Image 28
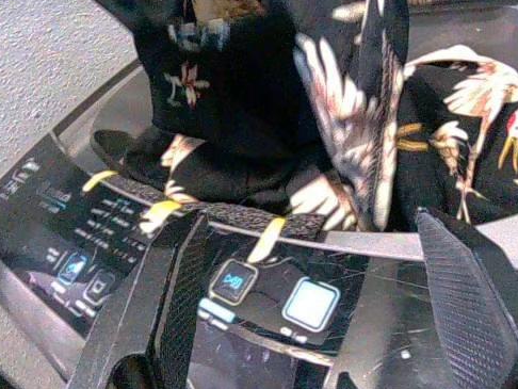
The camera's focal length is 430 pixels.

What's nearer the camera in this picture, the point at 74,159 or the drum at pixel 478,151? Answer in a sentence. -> The drum at pixel 478,151 is in front.
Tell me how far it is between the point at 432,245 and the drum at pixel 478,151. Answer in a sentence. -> It comes to 20.6cm.
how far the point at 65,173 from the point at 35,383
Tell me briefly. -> About 52.9cm, straight-line.
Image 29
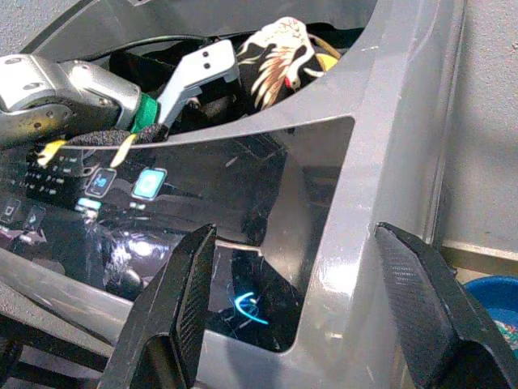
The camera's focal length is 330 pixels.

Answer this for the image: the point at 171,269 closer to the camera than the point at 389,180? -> yep
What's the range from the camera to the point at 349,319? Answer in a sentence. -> The depth is 10.5cm.
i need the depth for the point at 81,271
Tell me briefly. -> About 17.3cm.
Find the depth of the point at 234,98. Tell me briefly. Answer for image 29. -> 26.8cm, roughly.
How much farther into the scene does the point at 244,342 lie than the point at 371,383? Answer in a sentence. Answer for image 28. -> The point at 244,342 sits 3.1cm further back.
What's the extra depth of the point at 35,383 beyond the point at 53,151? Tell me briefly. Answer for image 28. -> 32.7cm, approximately.
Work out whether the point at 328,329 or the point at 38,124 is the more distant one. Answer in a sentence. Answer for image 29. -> The farther one is the point at 38,124.
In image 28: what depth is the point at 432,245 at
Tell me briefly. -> Approximately 10.2cm.
